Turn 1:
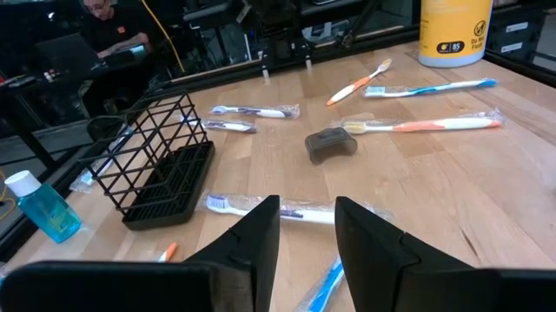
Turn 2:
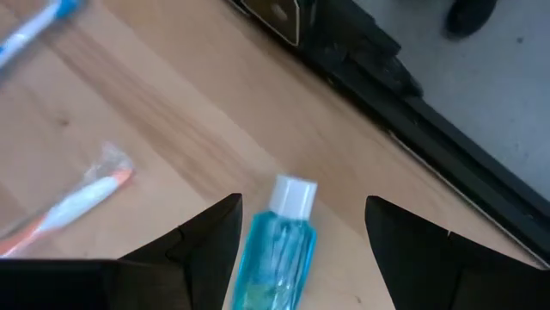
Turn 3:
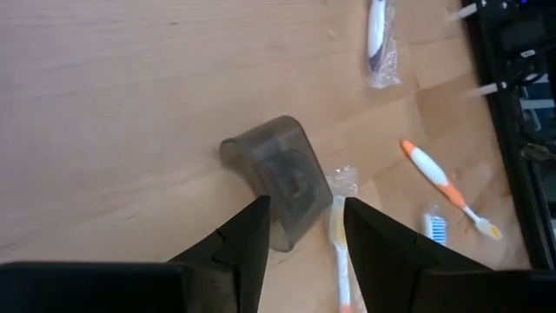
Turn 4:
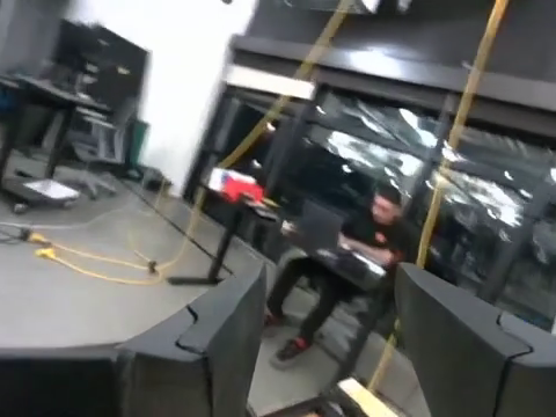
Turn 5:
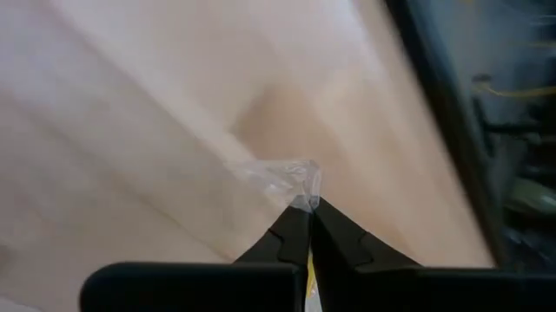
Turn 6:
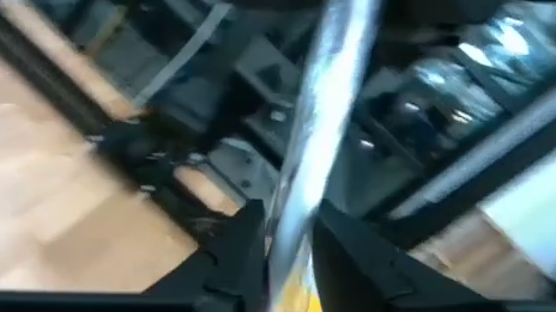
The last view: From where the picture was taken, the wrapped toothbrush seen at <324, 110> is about 99 millimeters away.
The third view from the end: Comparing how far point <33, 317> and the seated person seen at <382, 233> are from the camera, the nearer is point <33, 317>.
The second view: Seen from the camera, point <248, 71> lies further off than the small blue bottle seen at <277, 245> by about 25 millimeters.
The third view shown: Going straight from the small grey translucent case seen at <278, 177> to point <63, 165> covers 79 millimeters.
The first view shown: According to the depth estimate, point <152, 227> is 318 millimeters from the camera.
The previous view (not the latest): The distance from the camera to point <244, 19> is 130 millimeters.
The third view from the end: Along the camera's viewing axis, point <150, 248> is 3238 millimeters out.
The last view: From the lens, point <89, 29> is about 2204 millimeters away.
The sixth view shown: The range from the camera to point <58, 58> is 621 millimeters.
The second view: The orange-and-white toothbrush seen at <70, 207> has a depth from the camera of 171 millimeters.
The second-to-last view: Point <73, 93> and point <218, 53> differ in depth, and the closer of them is point <73, 93>.
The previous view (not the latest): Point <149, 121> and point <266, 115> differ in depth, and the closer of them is point <149, 121>.
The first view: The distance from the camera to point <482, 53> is 493 millimeters.
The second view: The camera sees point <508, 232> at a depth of 142 millimeters.
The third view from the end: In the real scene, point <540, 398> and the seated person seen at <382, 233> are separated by 2674 millimeters, point to point.
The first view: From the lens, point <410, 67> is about 541 millimeters away.
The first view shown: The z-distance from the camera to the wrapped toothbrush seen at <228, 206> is 309 millimeters.
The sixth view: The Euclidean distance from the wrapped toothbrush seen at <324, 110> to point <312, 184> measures 19 millimeters.
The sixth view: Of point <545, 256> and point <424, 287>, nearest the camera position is point <424, 287>.
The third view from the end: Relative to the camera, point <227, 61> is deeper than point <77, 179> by 1269 millimeters.
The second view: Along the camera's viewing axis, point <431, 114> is 144 millimeters out.
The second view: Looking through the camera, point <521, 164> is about 138 millimeters away.
